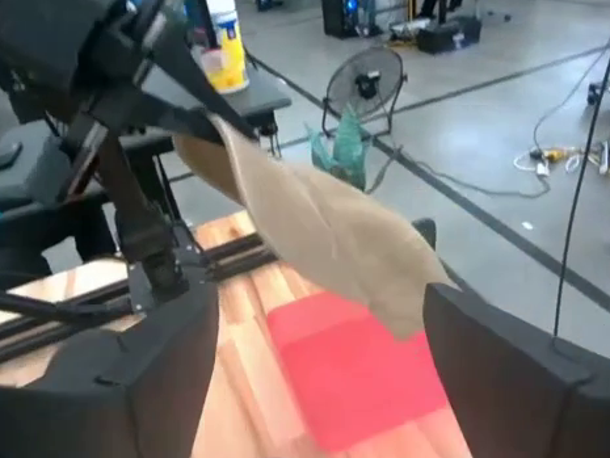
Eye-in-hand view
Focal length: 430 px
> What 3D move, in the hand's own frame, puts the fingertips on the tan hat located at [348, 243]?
3.0cm right, 4.9cm down and 15.7cm forward
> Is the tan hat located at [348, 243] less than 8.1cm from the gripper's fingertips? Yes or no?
no
